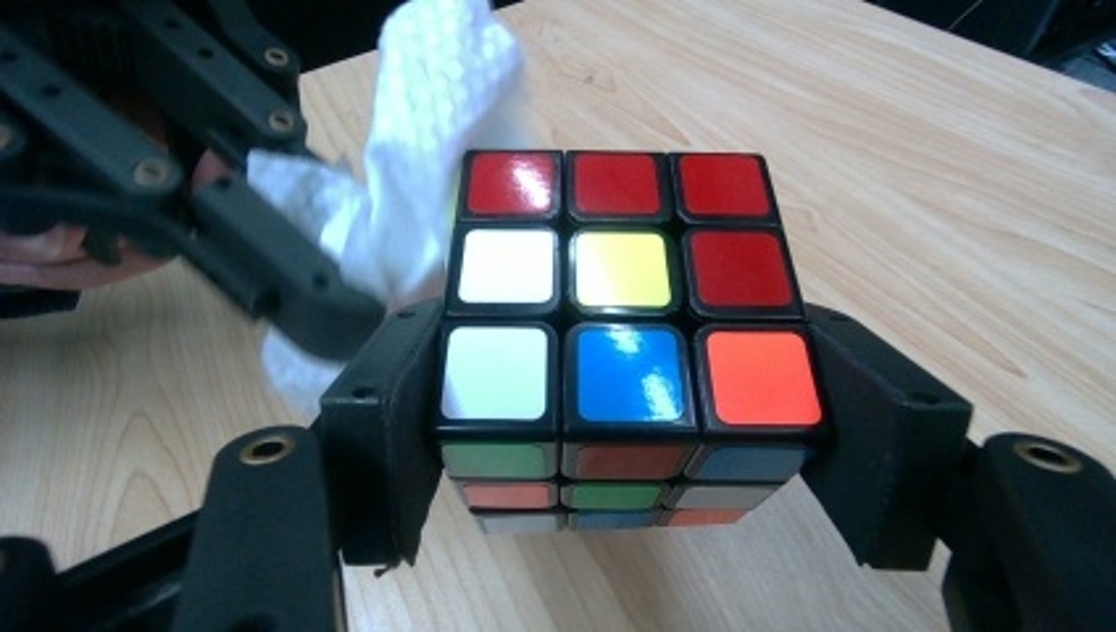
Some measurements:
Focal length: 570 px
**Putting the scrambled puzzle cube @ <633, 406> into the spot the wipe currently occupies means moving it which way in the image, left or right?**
left

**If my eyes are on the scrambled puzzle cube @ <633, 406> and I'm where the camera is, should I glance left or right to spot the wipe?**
left

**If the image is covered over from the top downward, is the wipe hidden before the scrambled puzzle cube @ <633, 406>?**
yes

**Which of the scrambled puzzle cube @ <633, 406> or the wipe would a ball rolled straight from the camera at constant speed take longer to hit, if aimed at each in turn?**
the wipe

